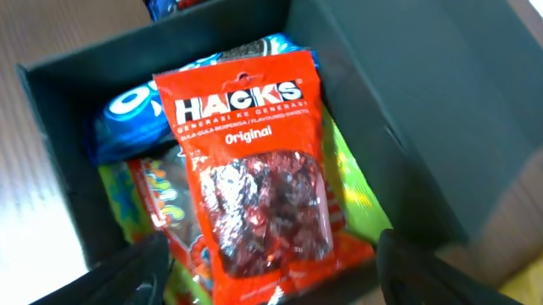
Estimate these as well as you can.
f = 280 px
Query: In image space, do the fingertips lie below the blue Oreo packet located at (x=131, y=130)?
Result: yes
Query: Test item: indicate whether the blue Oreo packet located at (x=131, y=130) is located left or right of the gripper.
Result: left
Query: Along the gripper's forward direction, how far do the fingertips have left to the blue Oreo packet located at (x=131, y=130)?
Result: approximately 105 millimetres
